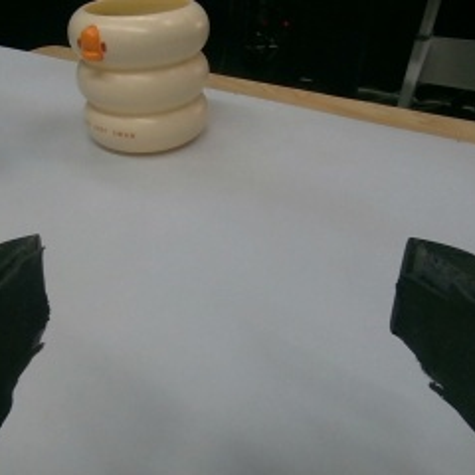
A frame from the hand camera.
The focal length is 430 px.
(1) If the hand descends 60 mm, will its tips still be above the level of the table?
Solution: yes
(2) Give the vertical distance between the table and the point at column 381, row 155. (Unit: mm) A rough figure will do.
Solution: approximately 0 mm
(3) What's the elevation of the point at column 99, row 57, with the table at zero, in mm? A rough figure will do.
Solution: approximately 76 mm
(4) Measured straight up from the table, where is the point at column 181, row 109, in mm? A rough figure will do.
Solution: approximately 32 mm
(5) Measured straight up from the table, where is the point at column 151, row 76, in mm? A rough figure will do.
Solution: approximately 61 mm
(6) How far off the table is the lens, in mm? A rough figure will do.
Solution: approximately 158 mm
